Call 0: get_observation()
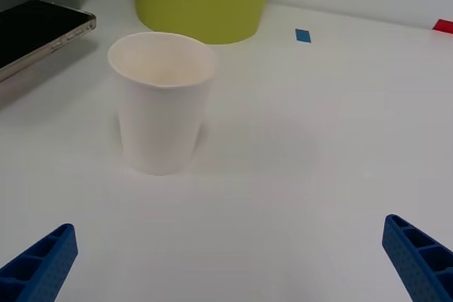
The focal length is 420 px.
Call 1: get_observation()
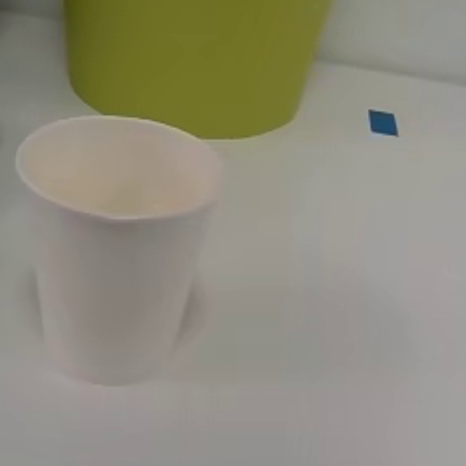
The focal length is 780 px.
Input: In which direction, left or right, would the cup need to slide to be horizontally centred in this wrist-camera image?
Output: right
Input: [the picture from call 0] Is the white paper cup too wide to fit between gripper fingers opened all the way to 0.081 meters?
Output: no
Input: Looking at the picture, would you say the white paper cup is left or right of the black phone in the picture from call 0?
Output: right
